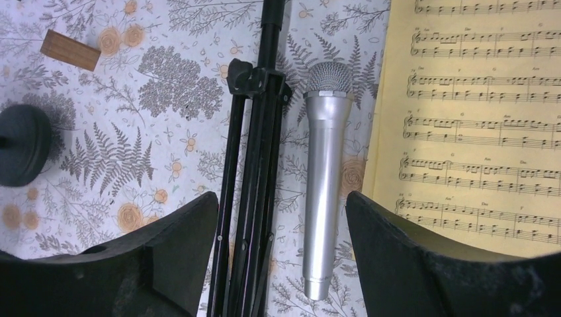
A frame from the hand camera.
(1) Is the gripper more to the left than the black disc at (26, 132) is? Format: JSON
Solution: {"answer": false}
(2) Tell me the gap between the fingertips and the small wooden block at (63, 49). [metres] Format: JSON
Solution: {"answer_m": 0.360}
(3) Tell me the along-axis distance from the gripper's tips to the silver microphone at (328, 96). [metres] Format: JSON
Solution: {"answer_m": 0.131}
(4) how far left-right is the yellow sheet music at (464, 164) relative to the hand
[metres] Format: JSON Count right as positive.
Solution: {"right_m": 0.174}
(5) I need to center on the silver microphone at (328, 96). Shift left or right? Format: JSON
Solution: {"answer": "right"}
(6) Distance the end effector must still advance to draw even with the yellow sheet music at (464, 164) in metres? Format: JSON
Solution: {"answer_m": 0.090}
